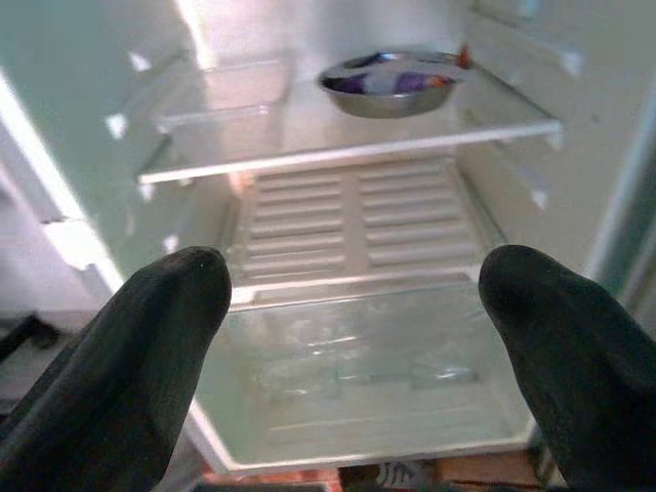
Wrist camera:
Q1. How much more distant from the viewpoint is the spot at (x=251, y=271) than the spot at (x=62, y=363)?
A1. 43.5 cm farther.

Q2. How far away from the viewer does the bowl @ (x=385, y=105) sit?
A2. 39.7 cm or so.

Q3. how far away is the spot at (x=443, y=283) from the camera in this shot
A3. 47.0 cm or so.

Q4. If you stretched a string from the spot at (x=251, y=271) straight to the spot at (x=516, y=237), how long would it be?
A4. Somewhere around 30.6 cm.

